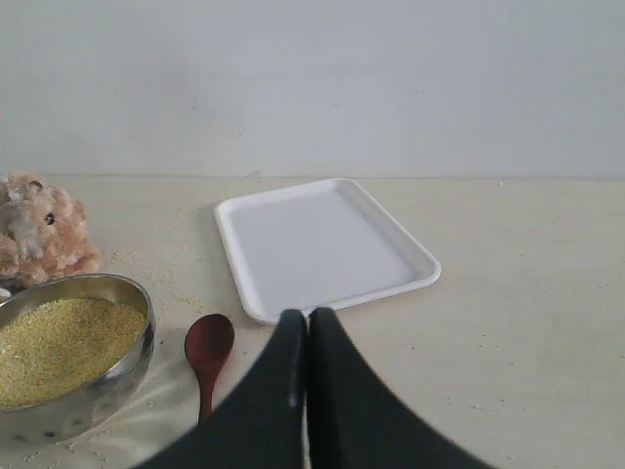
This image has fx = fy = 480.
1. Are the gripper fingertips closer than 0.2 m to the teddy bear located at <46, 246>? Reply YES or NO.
NO
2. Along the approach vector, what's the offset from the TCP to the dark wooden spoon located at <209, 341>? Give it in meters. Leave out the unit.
0.241
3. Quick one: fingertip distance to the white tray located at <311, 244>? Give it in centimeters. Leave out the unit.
42.3
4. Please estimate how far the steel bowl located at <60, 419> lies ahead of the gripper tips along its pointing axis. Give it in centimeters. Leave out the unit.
13.6
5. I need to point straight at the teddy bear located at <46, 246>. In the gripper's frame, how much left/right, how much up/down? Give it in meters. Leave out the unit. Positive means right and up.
[-0.232, -0.107]
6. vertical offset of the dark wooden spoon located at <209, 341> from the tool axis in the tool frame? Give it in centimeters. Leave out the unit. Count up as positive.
-16.9
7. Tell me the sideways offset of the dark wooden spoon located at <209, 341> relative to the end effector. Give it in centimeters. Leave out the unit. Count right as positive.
-8.1
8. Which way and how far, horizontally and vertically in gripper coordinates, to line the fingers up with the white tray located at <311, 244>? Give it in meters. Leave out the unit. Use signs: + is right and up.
[0.006, -0.150]
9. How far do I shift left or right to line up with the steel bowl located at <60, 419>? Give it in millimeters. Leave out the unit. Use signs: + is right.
-152
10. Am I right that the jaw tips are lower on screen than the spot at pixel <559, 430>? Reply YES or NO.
NO
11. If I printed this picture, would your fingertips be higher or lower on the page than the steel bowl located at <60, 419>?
higher
